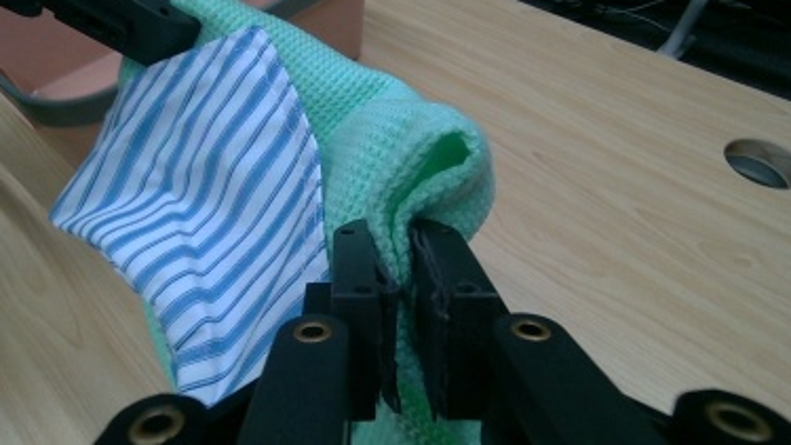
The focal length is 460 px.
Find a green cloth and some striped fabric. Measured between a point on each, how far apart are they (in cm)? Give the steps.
Green cloth: at (406, 157), depth ≈ 9.7 cm
Striped fabric: at (190, 199), depth ≈ 14.3 cm
Difference across the image ≈ 6.2 cm
Depth difference = 14.3 − 9.7 = 4.6 cm
Straight-line distance = √(difference across the image² + depth difference²) = √(6.2² + 4.6²) = 7.7 cm
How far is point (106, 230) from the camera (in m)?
0.136
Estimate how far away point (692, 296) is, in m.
0.257
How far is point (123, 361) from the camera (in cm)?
24.0
